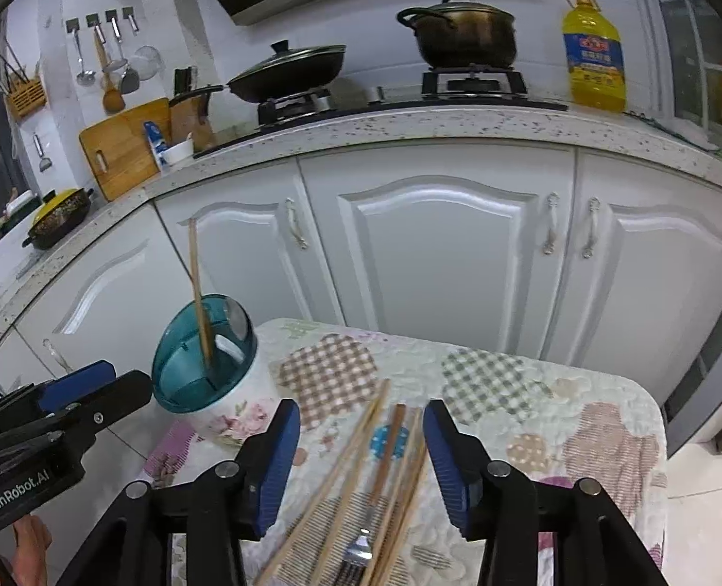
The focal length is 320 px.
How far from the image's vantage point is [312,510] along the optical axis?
9.41 inches

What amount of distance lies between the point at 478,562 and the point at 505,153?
0.484 m

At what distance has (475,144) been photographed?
1.312 feet

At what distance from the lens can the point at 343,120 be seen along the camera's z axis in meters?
0.419

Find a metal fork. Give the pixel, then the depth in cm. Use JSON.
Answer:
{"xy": [351, 560], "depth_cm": 19.6}

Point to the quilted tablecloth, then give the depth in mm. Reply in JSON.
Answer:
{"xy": [534, 426], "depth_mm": 265}

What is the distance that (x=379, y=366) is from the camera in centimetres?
37.2

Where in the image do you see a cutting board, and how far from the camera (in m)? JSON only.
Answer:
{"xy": [122, 143], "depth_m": 0.747}

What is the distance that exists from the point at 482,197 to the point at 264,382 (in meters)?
0.401

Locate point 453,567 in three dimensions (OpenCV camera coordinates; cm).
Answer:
(7.8, 21.9, 17.6)

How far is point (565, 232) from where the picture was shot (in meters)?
0.425

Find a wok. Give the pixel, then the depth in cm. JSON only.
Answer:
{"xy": [292, 71], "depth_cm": 59.8}

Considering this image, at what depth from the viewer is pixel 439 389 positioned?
33.0cm

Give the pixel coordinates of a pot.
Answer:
(462, 30)

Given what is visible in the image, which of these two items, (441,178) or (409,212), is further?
(409,212)

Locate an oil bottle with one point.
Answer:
(594, 56)

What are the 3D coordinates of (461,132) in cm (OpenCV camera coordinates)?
(13.4, -22.1, 37.7)

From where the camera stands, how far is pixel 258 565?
198mm

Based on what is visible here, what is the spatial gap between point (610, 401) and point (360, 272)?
1.595 feet

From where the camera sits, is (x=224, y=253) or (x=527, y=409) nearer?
(x=527, y=409)

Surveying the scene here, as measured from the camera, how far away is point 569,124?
1.012ft

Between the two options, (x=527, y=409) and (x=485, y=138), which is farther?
(x=485, y=138)

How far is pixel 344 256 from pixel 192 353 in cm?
36.3
